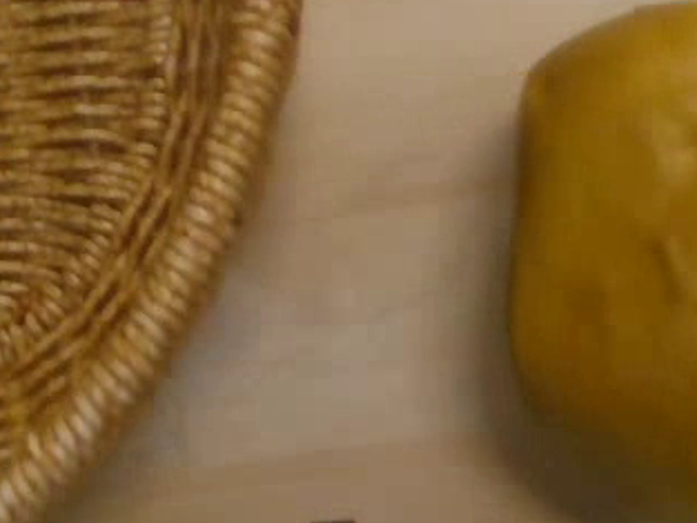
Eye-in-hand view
How far does the potato at (671, 268) lie from the point of view of this shot? Give it in cm. Return JSON.
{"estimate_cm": 22}
